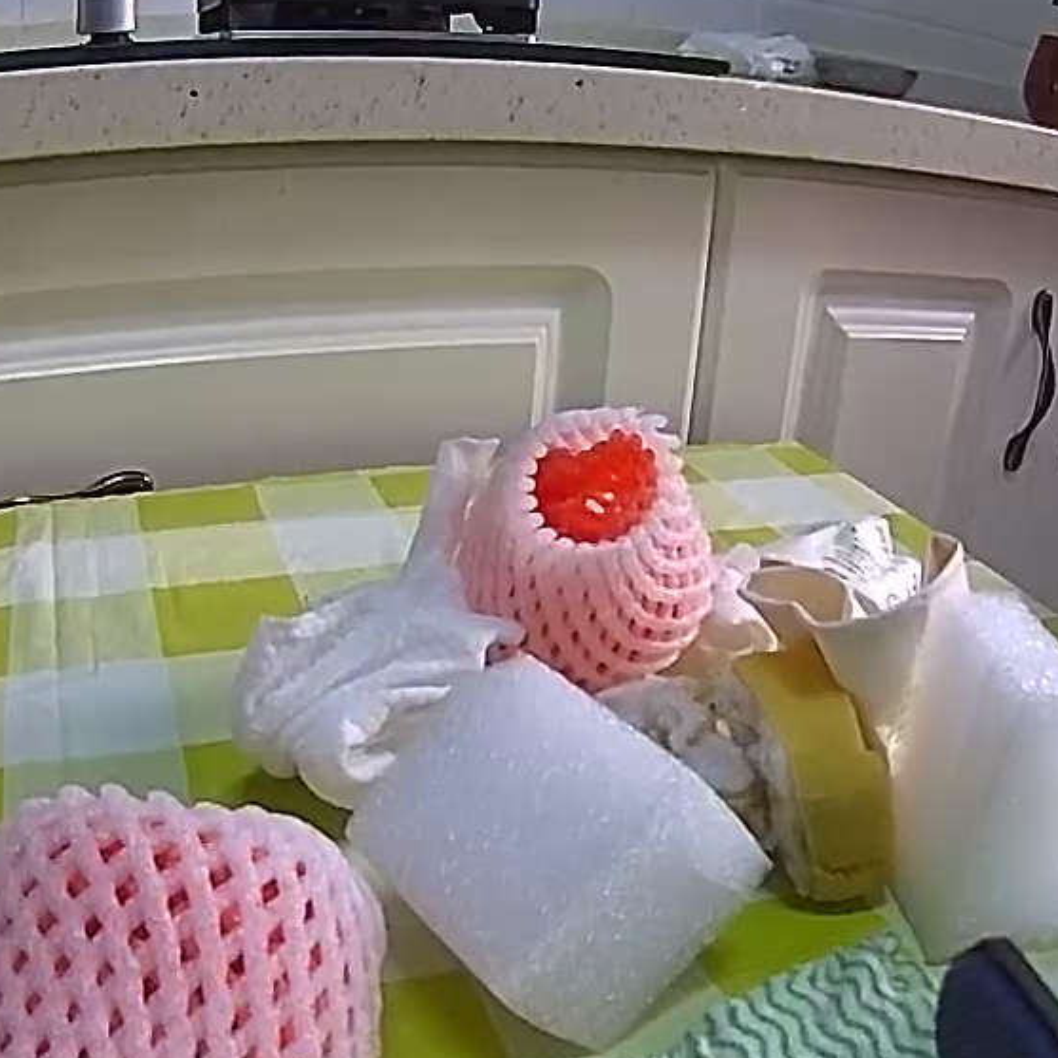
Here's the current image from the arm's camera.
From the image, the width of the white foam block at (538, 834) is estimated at 3.2 in.
